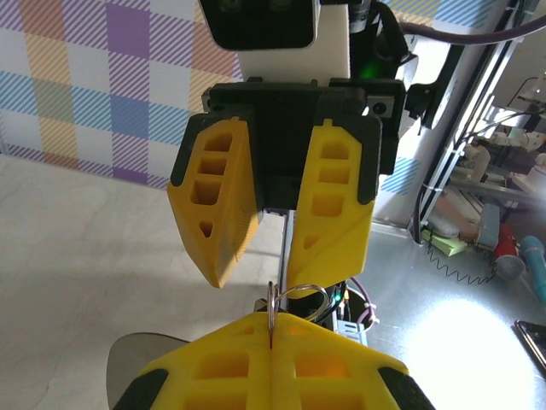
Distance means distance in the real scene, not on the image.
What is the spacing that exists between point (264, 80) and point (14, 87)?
2.739 ft

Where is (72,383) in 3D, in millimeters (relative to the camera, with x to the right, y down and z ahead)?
(-216, 195, 366)

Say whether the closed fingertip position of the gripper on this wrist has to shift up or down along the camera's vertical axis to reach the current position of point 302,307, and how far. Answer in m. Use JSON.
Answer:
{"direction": "down", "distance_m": 0.108}

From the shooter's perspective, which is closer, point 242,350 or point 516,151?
point 242,350

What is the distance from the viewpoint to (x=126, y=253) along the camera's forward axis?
0.553m

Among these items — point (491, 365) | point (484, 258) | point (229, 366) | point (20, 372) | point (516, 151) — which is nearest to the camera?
point (229, 366)

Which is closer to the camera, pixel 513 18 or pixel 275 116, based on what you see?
pixel 275 116

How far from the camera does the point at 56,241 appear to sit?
1.789 ft

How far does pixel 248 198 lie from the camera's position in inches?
5.73

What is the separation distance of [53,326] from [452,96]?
767 mm

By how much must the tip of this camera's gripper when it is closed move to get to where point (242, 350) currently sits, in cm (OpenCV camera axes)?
(-0.6, -0.4, -2.1)

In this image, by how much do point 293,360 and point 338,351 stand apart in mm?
10

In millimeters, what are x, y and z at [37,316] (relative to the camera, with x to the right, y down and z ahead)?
(-295, 141, 425)

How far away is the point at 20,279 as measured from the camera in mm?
467

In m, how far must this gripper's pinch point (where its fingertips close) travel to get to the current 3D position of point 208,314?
0.415

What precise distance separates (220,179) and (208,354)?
6.6 centimetres

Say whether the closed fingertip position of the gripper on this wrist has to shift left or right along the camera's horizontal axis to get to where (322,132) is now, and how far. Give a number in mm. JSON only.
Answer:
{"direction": "right", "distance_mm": 20}

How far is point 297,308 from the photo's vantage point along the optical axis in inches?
18.84

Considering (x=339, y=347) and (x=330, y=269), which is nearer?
(x=339, y=347)

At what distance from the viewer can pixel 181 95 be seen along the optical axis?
0.720 m

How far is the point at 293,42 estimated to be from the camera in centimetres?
12.9

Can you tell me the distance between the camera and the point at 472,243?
78.4 centimetres

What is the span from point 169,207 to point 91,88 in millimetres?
321

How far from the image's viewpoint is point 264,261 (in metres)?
0.602

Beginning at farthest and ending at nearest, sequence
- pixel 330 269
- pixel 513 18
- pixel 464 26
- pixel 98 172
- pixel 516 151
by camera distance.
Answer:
pixel 516 151 → pixel 98 172 → pixel 464 26 → pixel 513 18 → pixel 330 269

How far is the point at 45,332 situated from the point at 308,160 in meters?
0.442

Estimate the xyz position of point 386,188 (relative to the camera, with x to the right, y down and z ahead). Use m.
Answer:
(0.271, -0.041, 0.764)
